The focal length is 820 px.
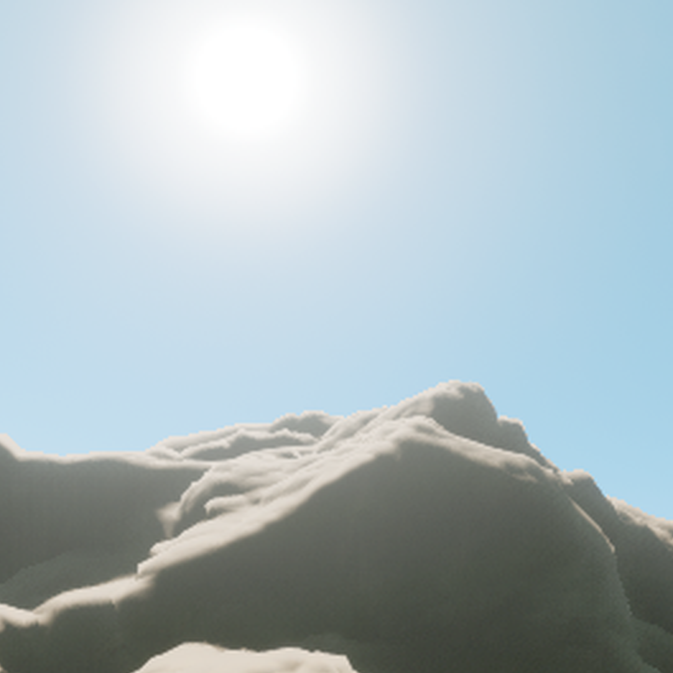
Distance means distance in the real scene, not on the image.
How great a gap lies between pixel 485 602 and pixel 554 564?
387 centimetres

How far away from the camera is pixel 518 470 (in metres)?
40.8

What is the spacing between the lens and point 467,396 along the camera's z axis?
5513 centimetres

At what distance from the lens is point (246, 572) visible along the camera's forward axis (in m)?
32.9

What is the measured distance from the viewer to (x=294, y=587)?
33.4 metres

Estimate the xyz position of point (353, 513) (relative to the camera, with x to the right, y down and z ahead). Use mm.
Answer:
(892, 8557, 36887)

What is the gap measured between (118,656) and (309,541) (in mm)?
9199

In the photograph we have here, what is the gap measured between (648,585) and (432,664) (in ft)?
97.7

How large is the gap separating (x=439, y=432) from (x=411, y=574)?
1054cm

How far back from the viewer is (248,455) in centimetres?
5082

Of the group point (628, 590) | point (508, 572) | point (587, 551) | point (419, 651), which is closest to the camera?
point (419, 651)

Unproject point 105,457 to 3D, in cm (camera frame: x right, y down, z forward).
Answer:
(-1303, 760, 4801)

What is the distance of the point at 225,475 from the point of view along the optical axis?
4338cm

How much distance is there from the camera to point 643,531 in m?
59.4

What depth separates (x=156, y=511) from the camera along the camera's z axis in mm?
43119

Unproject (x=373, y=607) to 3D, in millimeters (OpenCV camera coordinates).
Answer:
(1684, 12072, 33931)

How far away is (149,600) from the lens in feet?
99.7

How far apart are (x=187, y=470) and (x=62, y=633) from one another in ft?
60.5

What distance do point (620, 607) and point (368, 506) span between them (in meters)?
15.8

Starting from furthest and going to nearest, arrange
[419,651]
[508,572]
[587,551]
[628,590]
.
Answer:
1. [628,590]
2. [587,551]
3. [508,572]
4. [419,651]

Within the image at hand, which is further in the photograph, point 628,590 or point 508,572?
point 628,590
